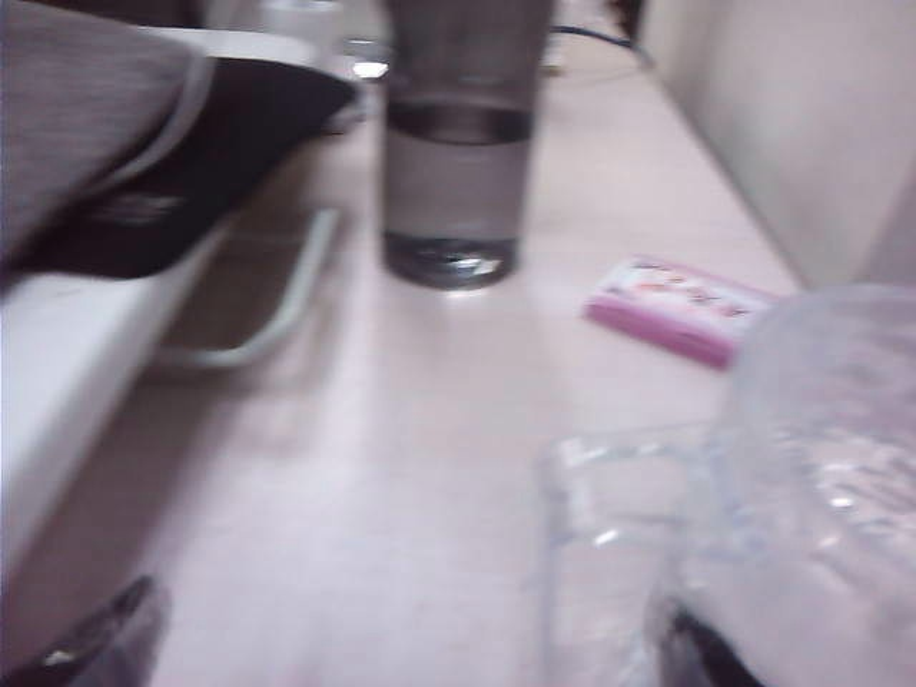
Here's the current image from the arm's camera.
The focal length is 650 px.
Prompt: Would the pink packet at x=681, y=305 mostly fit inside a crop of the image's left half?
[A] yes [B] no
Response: B

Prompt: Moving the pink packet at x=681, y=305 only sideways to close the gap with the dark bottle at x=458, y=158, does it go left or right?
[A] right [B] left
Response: B

